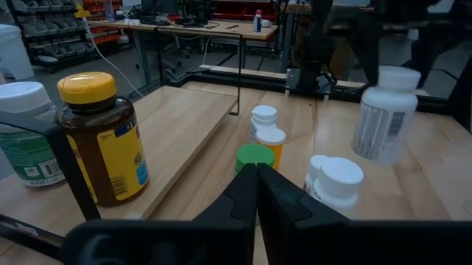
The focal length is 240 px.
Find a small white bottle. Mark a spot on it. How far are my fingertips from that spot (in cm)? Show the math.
Where the fingertips would meet: pixel (259, 176), depth ≈ 11.0 cm
Small white bottle: pixel (389, 102), depth ≈ 30.1 cm
Forward = object depth - fingertip depth = 30.1 - 11.0 = 19.1 cm
Right of the fingertips ≈ 18.2 cm
Down from the fingertips ≈ -6.0 cm
Distance = sqrt(forward^2 + right^2 + down^2) = sqrt(19.1^2 + 18.2^2 + (-6.0)^2) = 27.1 cm
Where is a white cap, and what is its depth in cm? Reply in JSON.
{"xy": [340, 174], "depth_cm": 25.0}
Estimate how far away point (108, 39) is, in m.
3.550
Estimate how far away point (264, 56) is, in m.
3.335
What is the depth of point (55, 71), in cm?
323.1
